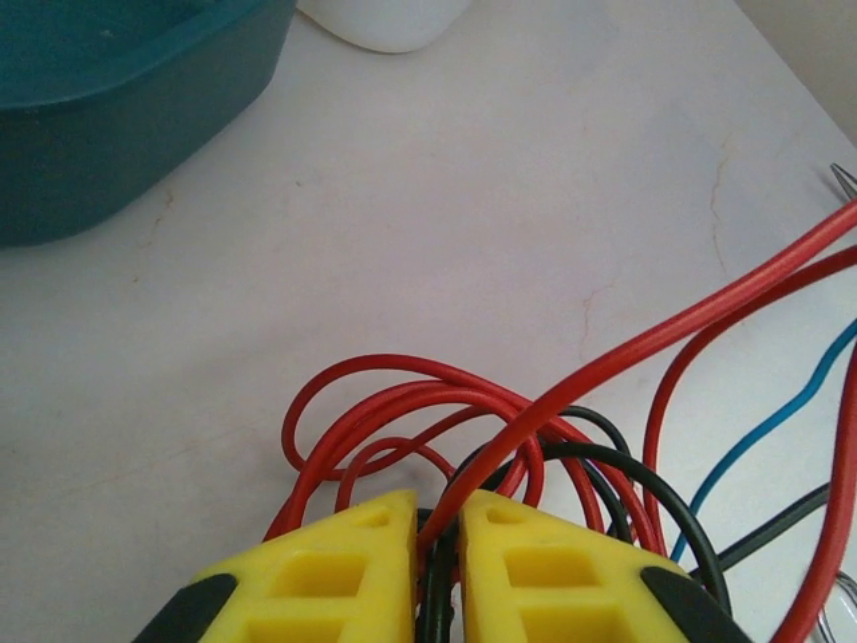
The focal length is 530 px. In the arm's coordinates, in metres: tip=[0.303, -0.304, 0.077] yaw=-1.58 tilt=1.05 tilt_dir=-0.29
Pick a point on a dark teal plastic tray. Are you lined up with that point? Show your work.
Dark teal plastic tray: at (117, 87)
Going straight down, the gripper lands at: (438, 516)
Offset right in the image ≈ -0.070 m
Offset up in the image ≈ 0.071 m
Image right, in the arm's axes = (cos(yaw), sin(yaw)) = (cos(-1.58), sin(-1.58)) = (-0.009, -1.000)
Image up, in the arm's axes = (-sin(yaw), cos(yaw)) = (1.000, -0.009)
Move = offset right * image right + offset up * image up = -0.070 * (-0.009, -1.000) + 0.071 * (1.000, -0.009) = (0.072, 0.069) m
Target = tip + move = (0.303, -0.304) + (0.072, 0.069) = (0.375, -0.235) m
Length of the move = sqrt(0.072^2 + 0.069^2) = 0.100 m
Lined up (within 0.02 m)? 0.100 >= 0.02, so no
